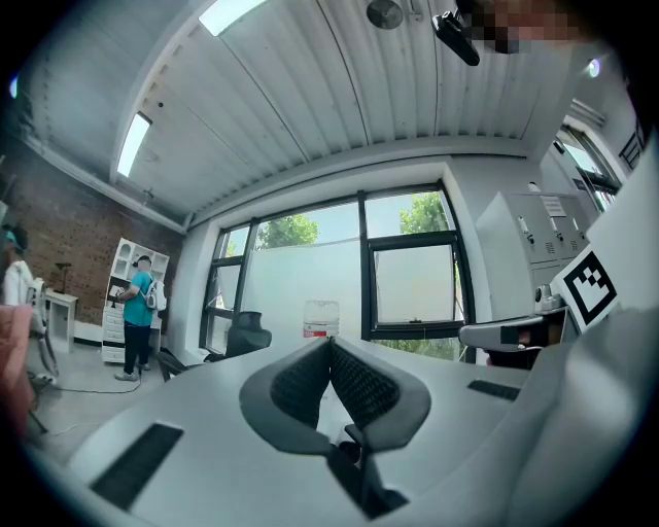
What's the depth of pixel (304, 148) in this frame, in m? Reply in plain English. It's 1.62 m away.
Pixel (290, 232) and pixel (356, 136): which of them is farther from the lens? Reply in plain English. The more distant is pixel (290, 232).
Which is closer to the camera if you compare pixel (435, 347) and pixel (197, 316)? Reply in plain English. Should be pixel (435, 347).
